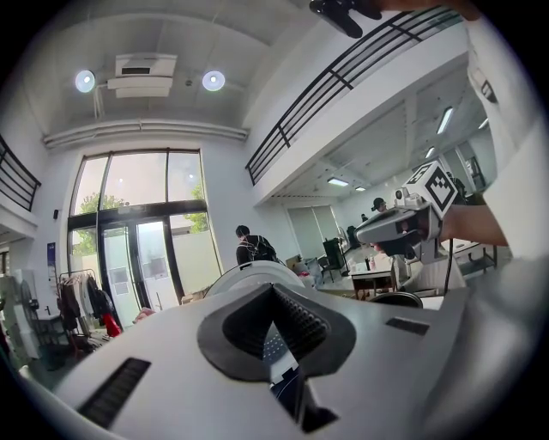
Checking: how far is the surface at <167, 127> from the lid at <258, 271>? Tell me briefly. Estimated: 416 centimeters.
Given the surface at <167, 127> and the lid at <258, 271>, return the one closer to the camera. Tell me briefly. The lid at <258, 271>.
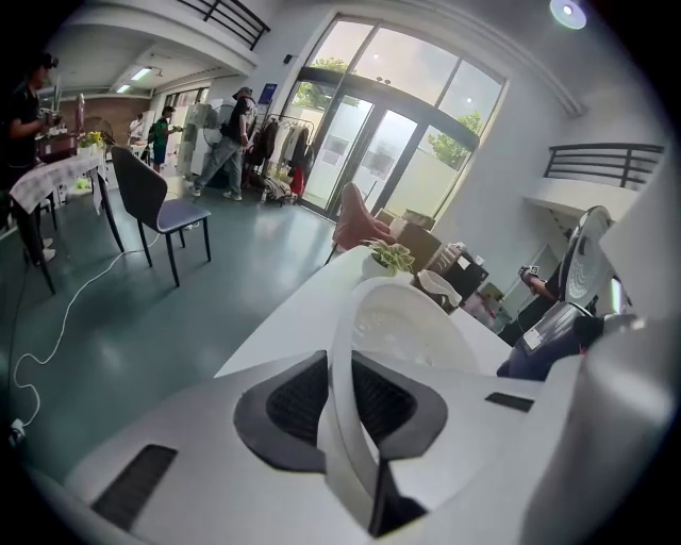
Checking: how far is the surface at <412, 135> from the surface at <404, 241>? Tell me briefly. Estimated: 208 centimeters.
Given the surface at <230, 313> and the surface at <464, 166>, return the one closer to the camera. Tell me briefly. The surface at <230, 313>.
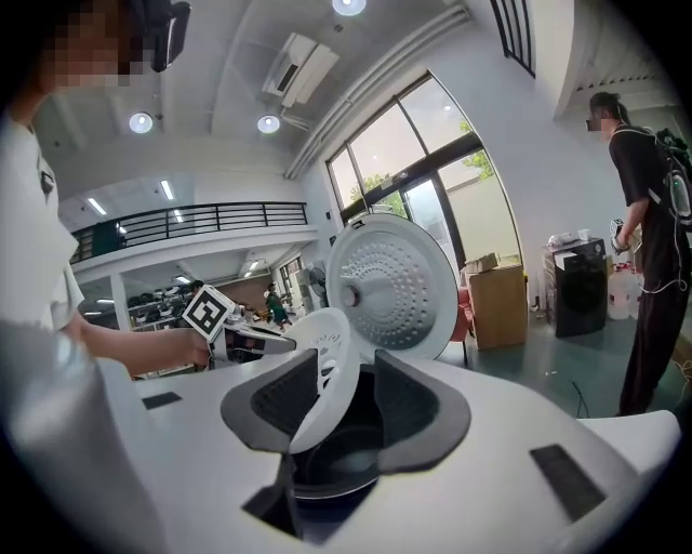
Checking: how far is the surface at <458, 171> from the surface at <373, 193>? Tell me briefly. Estimated: 175 centimeters.
Given the surface at <243, 165> and the surface at <458, 171>, return the one closer to the camera. Tell me briefly. The surface at <458, 171>.
